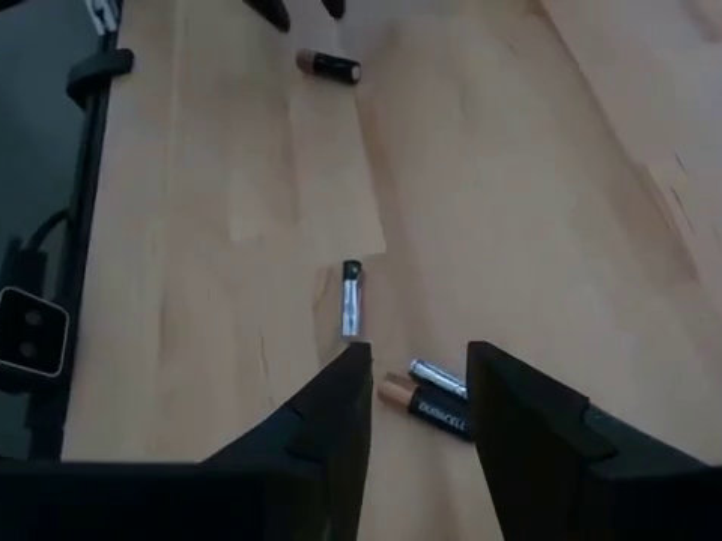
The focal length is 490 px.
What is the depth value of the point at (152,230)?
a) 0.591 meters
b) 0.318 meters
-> b
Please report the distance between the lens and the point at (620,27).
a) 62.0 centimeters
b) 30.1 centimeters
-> b
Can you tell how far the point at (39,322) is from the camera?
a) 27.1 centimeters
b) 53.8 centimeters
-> a
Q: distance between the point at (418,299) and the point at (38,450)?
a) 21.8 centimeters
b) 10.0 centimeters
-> a
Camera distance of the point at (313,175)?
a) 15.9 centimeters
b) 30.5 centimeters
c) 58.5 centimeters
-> b
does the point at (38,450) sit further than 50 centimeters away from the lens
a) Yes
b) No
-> b
